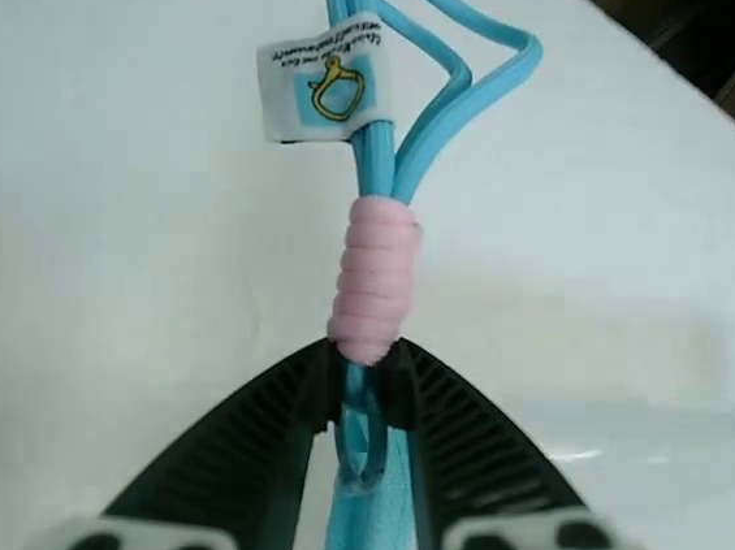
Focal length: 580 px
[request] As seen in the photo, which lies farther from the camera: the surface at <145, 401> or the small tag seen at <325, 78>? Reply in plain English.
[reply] The surface at <145, 401>.
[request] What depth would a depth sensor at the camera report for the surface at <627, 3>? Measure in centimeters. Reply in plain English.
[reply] 126.7 cm, roughly.
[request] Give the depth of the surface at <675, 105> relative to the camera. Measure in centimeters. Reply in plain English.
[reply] About 35.1 cm.
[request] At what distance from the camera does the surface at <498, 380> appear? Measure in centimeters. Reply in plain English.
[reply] Depth: 29.0 cm.
